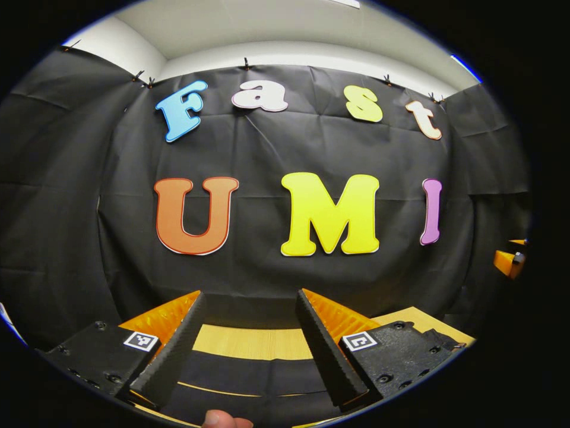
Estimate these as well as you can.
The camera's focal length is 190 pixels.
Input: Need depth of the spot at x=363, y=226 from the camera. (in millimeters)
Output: Maybe 664 mm.
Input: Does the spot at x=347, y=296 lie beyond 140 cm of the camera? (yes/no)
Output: No.
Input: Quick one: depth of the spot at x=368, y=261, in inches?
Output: It's 26.5 in away.
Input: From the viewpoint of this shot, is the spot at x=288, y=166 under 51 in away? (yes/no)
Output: Yes.
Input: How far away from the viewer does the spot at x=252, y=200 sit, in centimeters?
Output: 64.0 cm, roughly.
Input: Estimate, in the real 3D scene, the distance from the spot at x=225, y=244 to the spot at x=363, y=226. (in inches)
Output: It's about 19.8 in.
